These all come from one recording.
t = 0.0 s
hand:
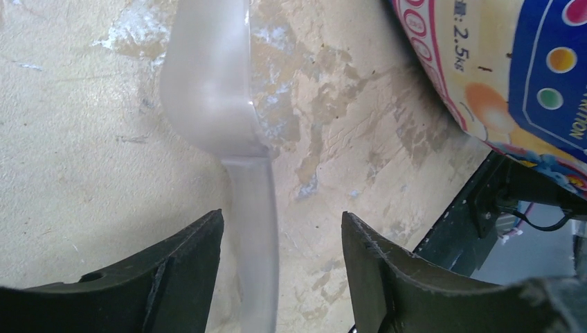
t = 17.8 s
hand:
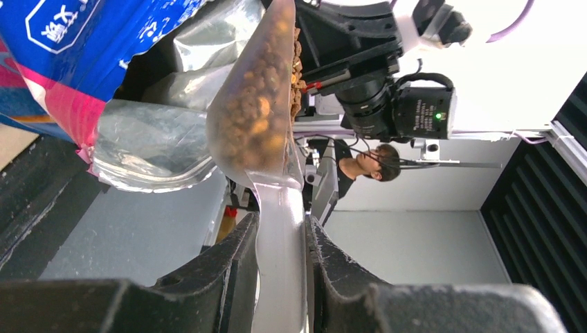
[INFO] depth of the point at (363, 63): 27.9 cm
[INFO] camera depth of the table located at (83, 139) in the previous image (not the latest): 13.1 cm
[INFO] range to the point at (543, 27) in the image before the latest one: 13.6 cm
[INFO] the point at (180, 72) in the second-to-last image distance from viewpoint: 15.3 cm
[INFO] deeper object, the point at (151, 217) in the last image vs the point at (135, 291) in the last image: The point at (151, 217) in the last image
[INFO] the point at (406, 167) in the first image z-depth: 28.4 cm
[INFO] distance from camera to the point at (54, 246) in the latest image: 36.2 cm
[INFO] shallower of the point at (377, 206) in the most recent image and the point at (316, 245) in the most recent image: The point at (316, 245) in the most recent image
